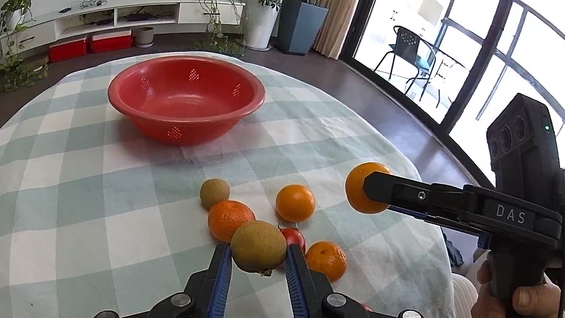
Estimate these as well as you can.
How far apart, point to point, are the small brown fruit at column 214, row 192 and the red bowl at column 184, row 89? That's roughly 21.8 cm.
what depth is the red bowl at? 35.7 cm from the camera.
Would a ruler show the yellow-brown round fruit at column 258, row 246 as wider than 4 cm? no
